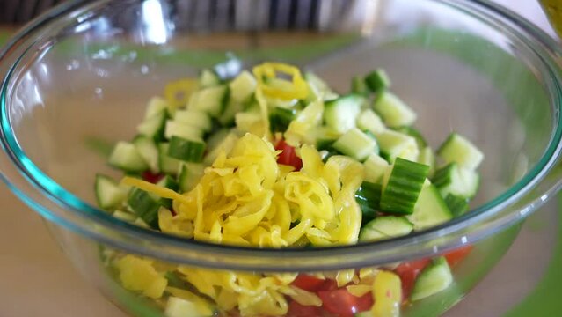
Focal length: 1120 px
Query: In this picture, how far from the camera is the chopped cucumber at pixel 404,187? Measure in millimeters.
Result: ~414 millimeters
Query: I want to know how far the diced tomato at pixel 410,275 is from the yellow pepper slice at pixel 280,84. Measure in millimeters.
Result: ~133 millimeters
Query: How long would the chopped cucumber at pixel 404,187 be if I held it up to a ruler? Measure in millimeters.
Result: ~21 millimeters
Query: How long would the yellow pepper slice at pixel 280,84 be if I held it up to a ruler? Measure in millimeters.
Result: ~25 millimeters
